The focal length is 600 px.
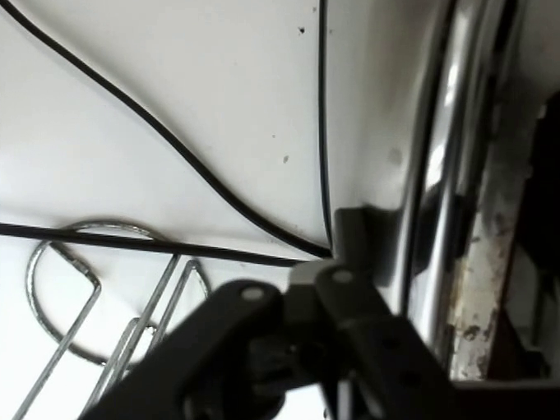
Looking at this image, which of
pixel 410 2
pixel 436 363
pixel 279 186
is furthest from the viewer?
pixel 279 186

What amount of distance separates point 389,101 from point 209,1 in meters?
0.197

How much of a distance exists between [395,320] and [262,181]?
259 millimetres

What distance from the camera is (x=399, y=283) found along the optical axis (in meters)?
0.154

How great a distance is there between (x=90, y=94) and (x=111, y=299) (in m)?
0.144

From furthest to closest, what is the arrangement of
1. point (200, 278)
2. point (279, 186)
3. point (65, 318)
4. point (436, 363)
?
point (65, 318) → point (200, 278) → point (279, 186) → point (436, 363)

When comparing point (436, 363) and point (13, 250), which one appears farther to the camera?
point (13, 250)

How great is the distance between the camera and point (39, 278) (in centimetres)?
41.7

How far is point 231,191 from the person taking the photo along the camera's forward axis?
0.365m

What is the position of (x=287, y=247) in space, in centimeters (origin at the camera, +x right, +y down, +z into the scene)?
(0.5, 2.3, 37.9)

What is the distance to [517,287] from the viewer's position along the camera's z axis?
0.467 ft

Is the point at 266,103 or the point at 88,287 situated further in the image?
the point at 88,287

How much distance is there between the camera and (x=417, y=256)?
0.148 m

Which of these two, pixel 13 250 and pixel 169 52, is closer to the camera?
pixel 169 52

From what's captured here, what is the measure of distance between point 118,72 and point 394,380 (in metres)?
0.289

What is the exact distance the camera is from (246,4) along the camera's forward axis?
30.8 cm

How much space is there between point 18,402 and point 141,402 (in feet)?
1.445

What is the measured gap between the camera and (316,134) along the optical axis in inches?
13.32

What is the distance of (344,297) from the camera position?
11.9 centimetres

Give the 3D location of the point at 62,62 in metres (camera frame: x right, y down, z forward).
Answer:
(-0.120, -0.082, 0.339)

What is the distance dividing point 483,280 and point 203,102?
0.733 ft

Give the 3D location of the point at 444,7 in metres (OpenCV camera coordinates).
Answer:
(0.034, -0.042, 0.121)

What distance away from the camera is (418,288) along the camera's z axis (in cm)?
15.3
